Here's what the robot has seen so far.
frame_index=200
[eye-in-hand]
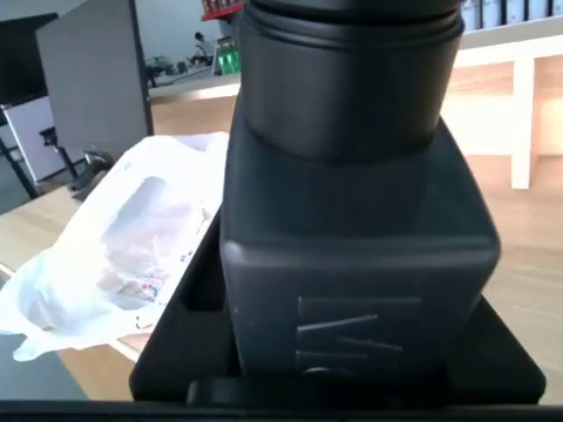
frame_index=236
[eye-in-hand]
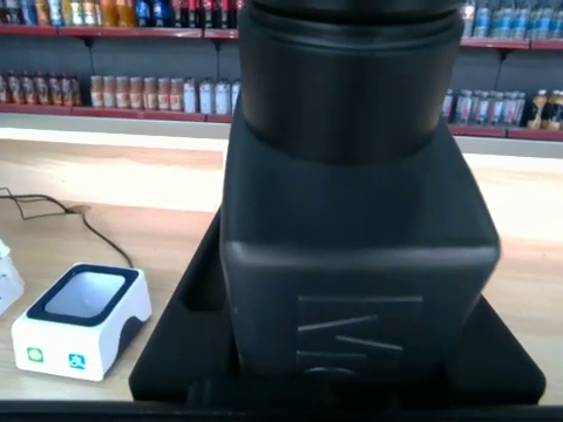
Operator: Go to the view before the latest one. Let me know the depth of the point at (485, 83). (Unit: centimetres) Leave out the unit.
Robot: 42.5
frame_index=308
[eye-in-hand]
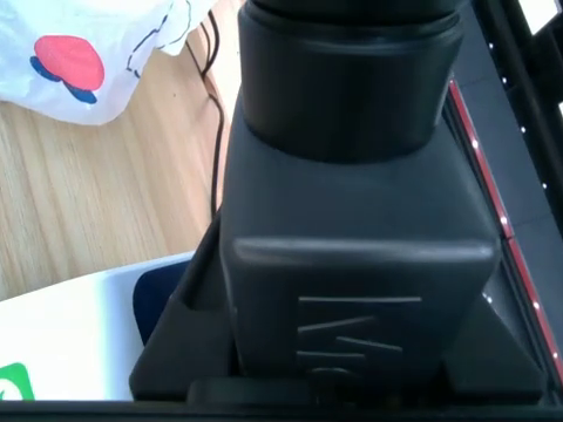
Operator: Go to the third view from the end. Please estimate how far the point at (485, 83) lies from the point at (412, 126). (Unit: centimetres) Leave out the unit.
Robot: 44.1
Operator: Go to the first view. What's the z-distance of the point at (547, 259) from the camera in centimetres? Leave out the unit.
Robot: 28.1
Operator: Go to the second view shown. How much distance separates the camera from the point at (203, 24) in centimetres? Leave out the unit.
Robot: 183.9
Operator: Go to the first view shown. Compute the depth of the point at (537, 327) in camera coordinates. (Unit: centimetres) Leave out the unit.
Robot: 23.3
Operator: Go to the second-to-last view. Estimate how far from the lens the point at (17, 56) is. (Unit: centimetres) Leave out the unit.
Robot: 212.3
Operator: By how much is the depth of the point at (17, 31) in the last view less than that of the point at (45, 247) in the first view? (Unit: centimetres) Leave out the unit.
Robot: 47.0
